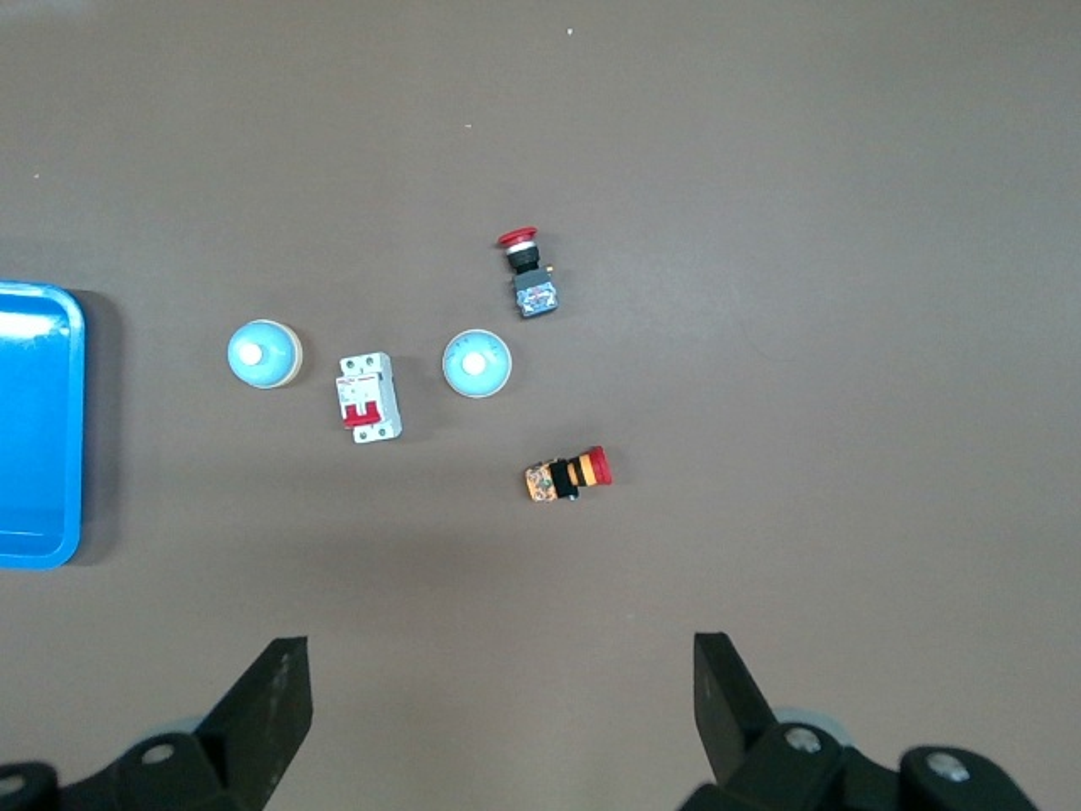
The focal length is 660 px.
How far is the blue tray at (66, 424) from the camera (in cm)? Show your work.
True span ≈ 26.2 cm
Opposite edges: (43, 284), (43, 570)
Apparent span = 570 - 284 = 286 px
Distance from the camera = focal length · true span / apparent span = 660 · 26.2 / 286 = 60.5 cm
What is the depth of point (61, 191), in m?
0.607
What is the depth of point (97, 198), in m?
0.608
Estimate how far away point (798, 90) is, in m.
0.610
